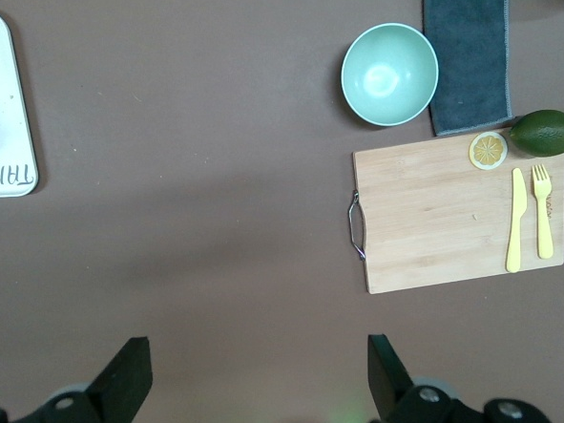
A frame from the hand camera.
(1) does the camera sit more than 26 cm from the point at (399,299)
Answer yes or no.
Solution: yes
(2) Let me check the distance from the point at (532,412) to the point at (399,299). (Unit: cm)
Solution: approx. 55.0 cm
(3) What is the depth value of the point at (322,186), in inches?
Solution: approx. 22.7 in
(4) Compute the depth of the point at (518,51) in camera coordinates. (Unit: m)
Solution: approx. 0.538 m
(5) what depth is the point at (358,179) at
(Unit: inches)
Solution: approx. 22.2 in
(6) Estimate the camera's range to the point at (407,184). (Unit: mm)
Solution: approx. 567 mm
